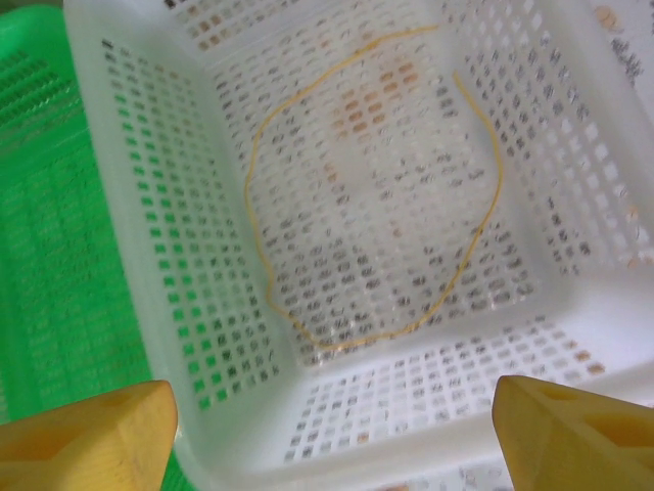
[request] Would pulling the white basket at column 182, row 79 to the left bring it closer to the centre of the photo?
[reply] no
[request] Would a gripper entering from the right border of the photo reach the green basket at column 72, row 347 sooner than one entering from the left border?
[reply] no
